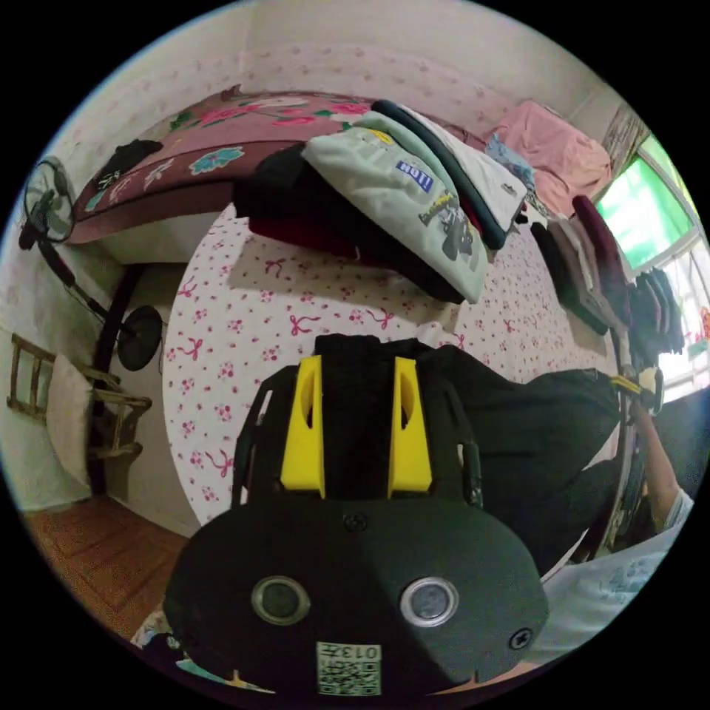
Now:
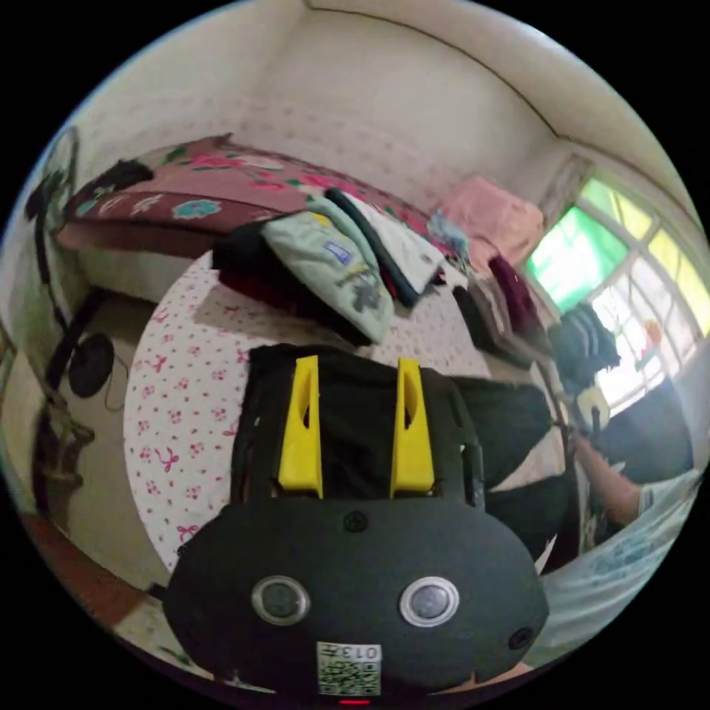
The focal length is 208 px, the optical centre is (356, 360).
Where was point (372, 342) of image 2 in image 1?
[465, 298]
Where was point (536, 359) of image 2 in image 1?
[612, 325]
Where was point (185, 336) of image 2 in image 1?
[221, 308]
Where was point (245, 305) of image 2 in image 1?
[292, 255]
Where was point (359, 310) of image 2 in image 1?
[451, 256]
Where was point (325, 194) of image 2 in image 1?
[375, 108]
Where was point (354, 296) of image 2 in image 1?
[443, 236]
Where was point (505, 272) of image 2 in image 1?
[592, 216]
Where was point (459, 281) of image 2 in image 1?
[537, 218]
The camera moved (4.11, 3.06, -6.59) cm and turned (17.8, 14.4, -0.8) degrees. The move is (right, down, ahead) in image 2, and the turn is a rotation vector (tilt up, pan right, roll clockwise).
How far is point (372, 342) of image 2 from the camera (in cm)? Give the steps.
In image 1: (465, 298)
Lens distortion: too large to triangulate
Estimated depth ≈ 31.6 cm
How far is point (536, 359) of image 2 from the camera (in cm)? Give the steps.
In image 1: (612, 325)
Lens distortion: too large to triangulate
Estimated depth ≈ 57.4 cm
